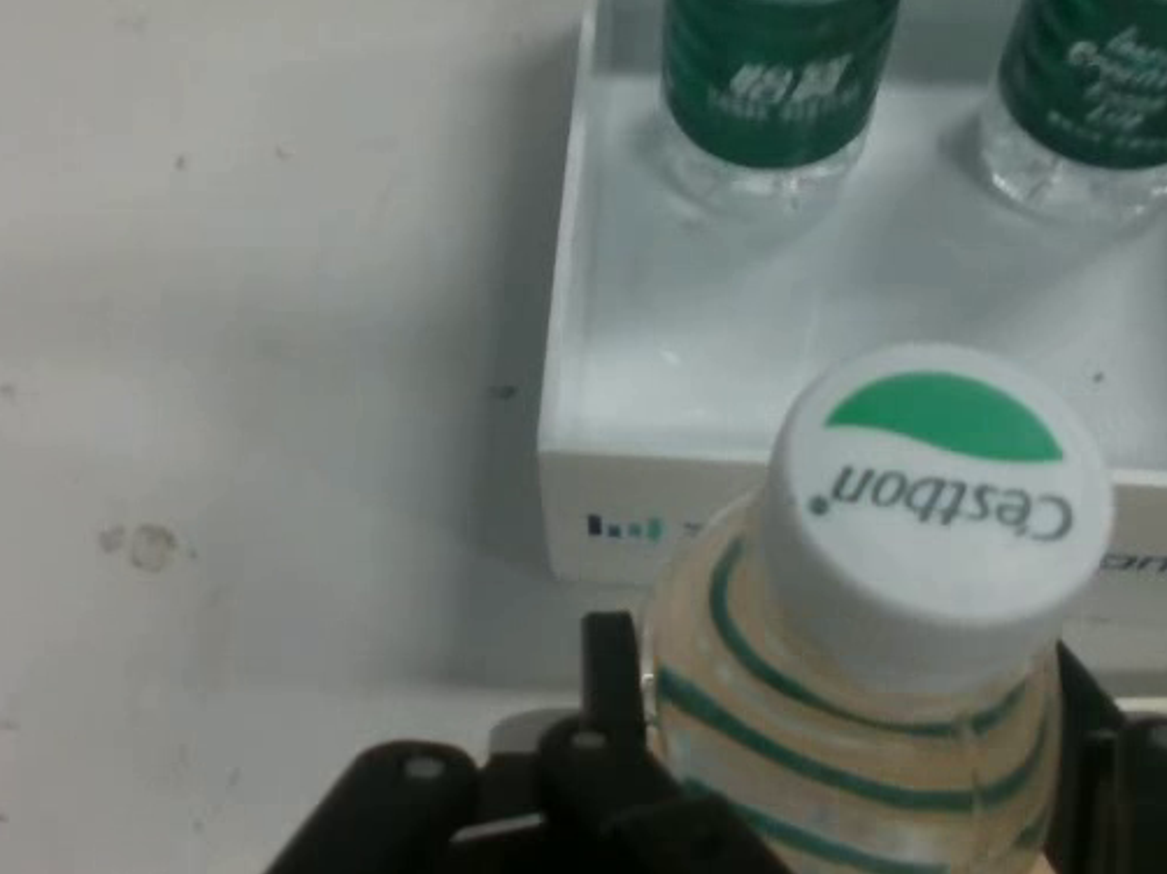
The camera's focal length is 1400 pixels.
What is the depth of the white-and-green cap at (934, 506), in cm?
14.7
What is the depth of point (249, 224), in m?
0.425
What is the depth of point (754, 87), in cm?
35.2
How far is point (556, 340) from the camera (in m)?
0.314
